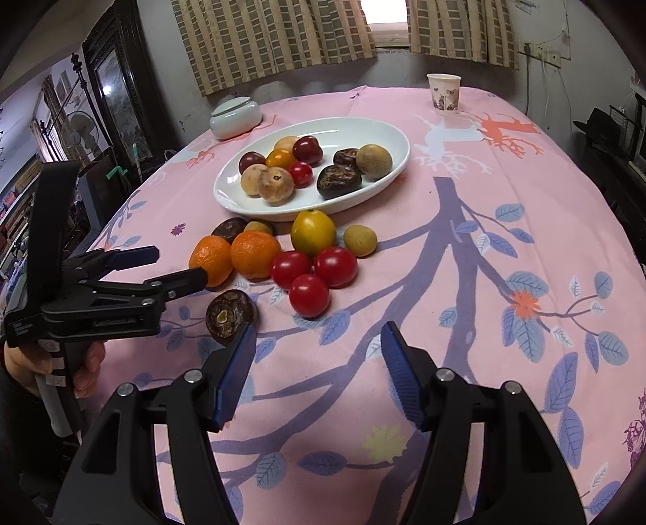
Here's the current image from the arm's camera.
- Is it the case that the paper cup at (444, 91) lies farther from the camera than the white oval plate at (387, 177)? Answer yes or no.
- yes
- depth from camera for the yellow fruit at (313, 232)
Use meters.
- 0.192 m
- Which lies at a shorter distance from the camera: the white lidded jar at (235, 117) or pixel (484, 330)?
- pixel (484, 330)
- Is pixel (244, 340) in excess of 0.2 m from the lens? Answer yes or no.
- no
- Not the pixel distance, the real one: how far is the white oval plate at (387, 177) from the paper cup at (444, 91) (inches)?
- 13.5 in
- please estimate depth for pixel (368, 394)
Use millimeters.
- 134 mm
